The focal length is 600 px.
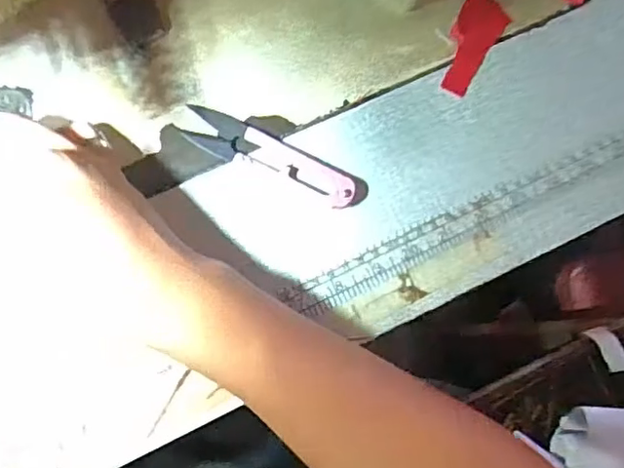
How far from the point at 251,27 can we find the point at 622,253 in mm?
743

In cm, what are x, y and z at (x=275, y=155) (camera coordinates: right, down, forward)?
(-2.3, -4.3, 34.8)

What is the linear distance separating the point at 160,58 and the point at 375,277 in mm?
175

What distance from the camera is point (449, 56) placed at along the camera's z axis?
0.391 meters

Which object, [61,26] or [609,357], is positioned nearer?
[61,26]

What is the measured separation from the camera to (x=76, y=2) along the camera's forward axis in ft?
1.085

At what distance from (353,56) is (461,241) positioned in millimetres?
126

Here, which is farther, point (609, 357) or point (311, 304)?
point (609, 357)

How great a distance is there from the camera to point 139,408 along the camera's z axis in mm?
304

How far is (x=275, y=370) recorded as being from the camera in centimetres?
28.1

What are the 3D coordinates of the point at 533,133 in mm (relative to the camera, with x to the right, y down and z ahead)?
(129, -58, 397)

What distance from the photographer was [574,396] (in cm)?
64.9

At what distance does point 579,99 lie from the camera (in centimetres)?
40.8

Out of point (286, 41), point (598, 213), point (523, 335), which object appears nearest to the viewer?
point (286, 41)

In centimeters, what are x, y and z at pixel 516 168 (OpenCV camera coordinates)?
(11.9, -3.7, 39.0)

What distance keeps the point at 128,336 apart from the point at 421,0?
0.257 meters

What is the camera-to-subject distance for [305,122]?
0.361m

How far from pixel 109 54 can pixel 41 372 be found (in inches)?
7.07

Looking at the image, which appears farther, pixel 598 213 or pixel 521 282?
pixel 521 282

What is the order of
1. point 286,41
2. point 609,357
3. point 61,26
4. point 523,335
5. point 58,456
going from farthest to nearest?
1. point 523,335
2. point 609,357
3. point 286,41
4. point 61,26
5. point 58,456

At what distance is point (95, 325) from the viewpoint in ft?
0.984

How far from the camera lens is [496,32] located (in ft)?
1.318

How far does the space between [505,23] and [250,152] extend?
0.180 m
